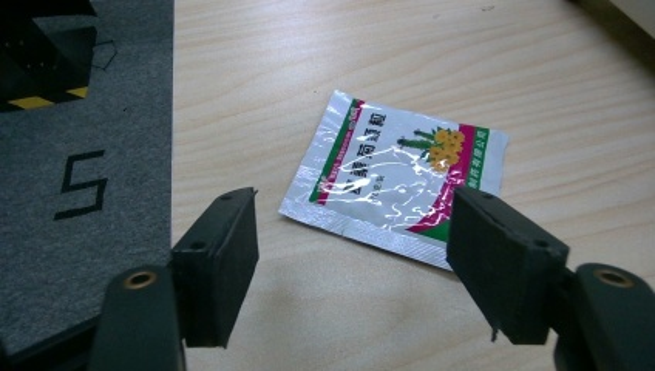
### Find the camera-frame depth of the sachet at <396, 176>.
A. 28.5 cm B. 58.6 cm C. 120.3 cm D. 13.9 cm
D

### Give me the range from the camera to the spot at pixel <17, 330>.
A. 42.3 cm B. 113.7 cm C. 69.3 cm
C

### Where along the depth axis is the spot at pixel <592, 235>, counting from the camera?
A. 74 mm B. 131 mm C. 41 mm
B

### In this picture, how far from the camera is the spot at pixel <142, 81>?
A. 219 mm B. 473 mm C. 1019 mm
C

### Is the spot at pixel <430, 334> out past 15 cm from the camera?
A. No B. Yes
A

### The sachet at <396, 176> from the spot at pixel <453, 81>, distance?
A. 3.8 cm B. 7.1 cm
B

